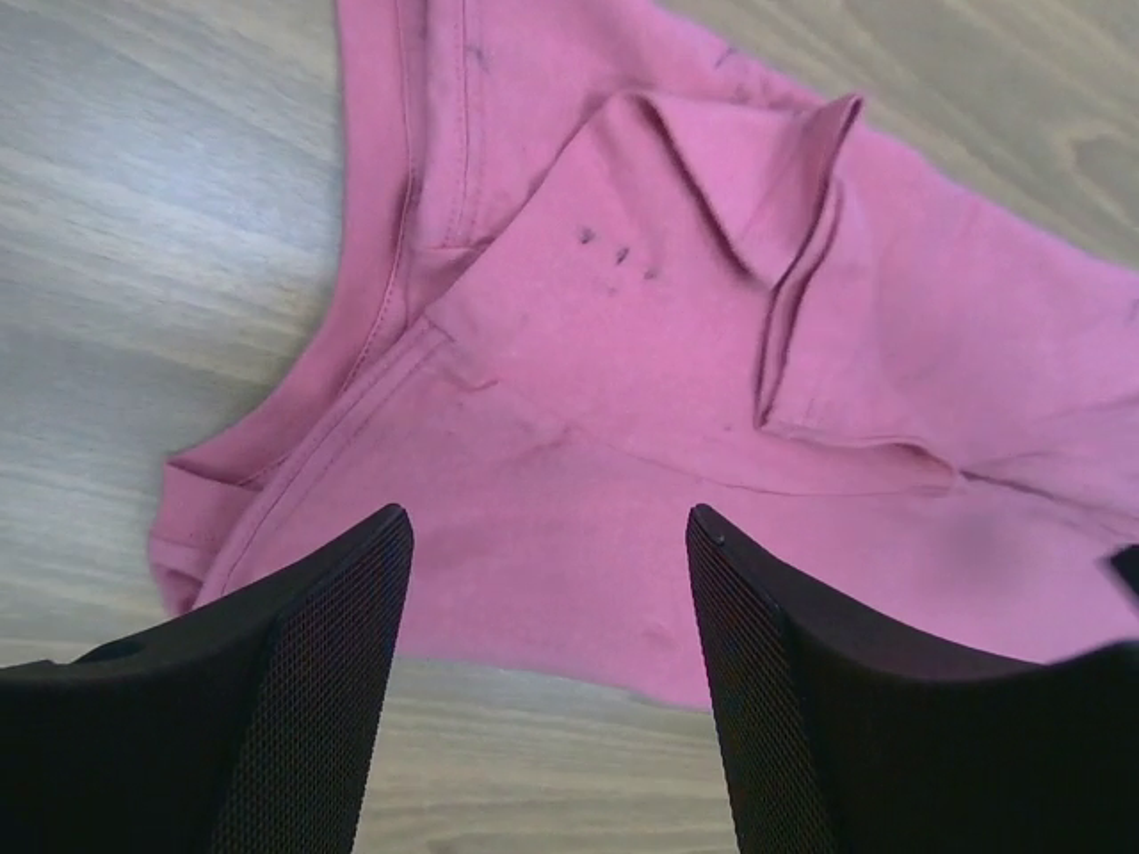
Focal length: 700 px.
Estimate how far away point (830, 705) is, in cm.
6.8
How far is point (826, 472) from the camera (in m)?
0.287
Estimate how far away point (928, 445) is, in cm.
29.5
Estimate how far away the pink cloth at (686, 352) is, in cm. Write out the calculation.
Actual span ≈ 23.9 cm
Endpoints: (627, 686), (739, 53)
Apparent span = √((739 − 627)² + (686 − 53)²) = 643 px
Depth = focal length × actual span / apparent span = 700 × 23.9 / 643 = 26.0 cm
